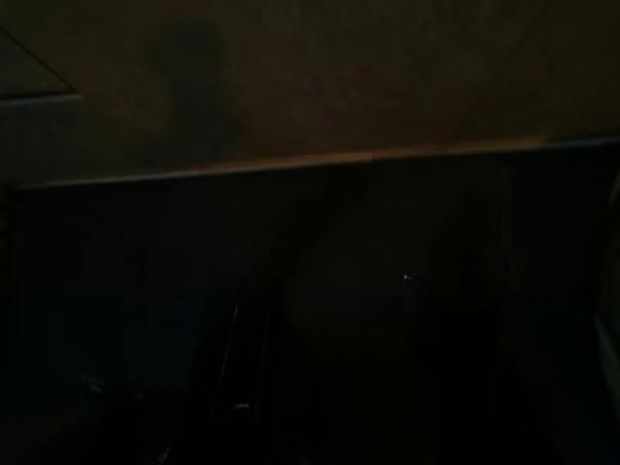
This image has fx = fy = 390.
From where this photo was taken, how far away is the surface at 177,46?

The surface at 177,46 sits about 39.3 cm away.

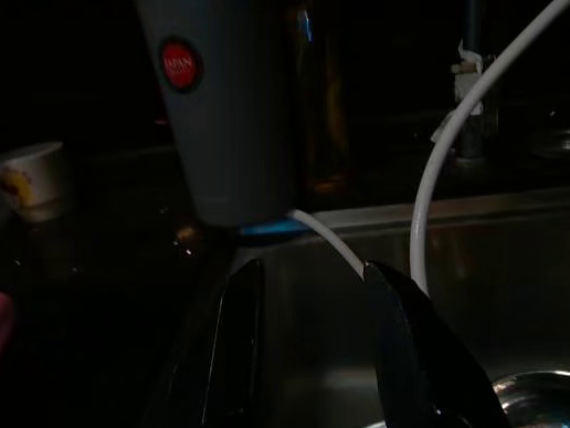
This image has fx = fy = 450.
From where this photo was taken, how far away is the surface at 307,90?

The surface at 307,90 sits about 45.5 cm away.

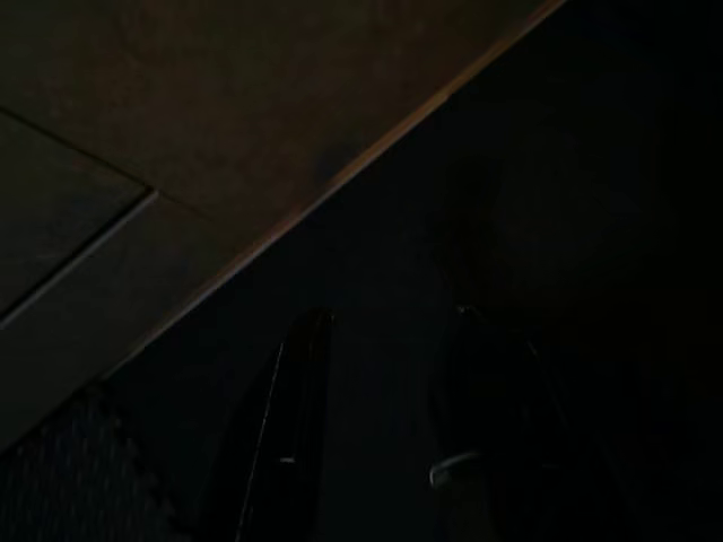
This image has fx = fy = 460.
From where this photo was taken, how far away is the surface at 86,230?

The surface at 86,230 sits about 42.2 cm away.

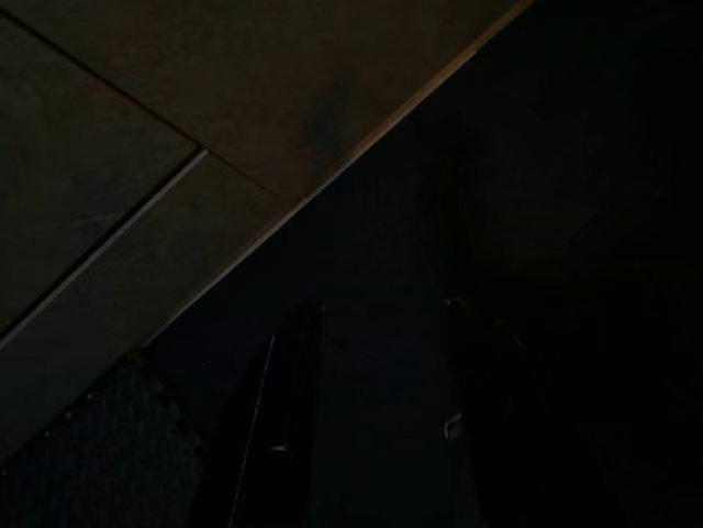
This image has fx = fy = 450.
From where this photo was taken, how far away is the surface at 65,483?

The surface at 65,483 sits about 78.0 cm away.

